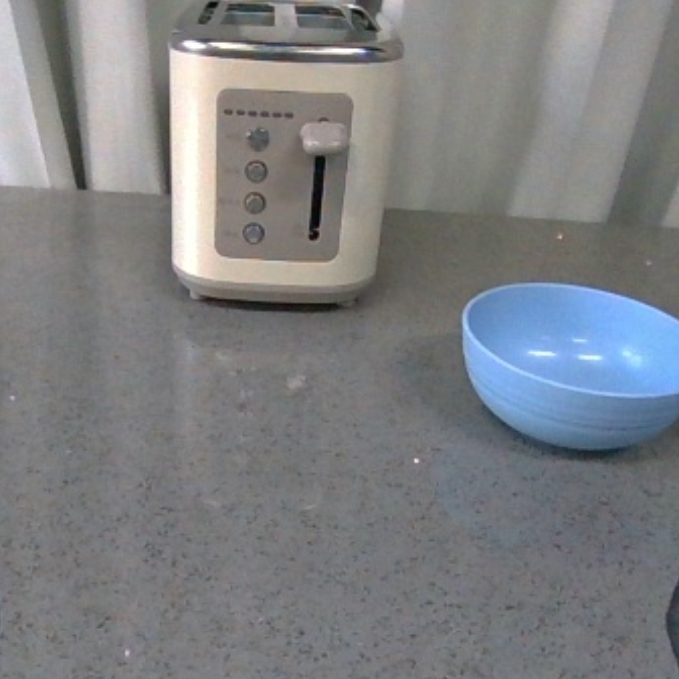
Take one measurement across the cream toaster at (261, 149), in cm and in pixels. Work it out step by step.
Physical size ≈ 14.2 cm
Edge pixels: (172, 146), (388, 154)
Apparent size = √((388 − 172)² + (154 − 146)²) = 216 px
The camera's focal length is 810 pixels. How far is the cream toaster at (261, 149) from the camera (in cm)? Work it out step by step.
Distance = focal length × physical size / apparent size = 810 × 14.2 / 216 = 53.2 cm
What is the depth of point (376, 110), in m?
0.504
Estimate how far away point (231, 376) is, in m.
0.507
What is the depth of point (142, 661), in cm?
31.6
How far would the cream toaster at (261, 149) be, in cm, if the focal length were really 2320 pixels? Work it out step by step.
Distance = focal length × physical size / apparent size = 2320 × 14.2 / 216 = 152.5 cm
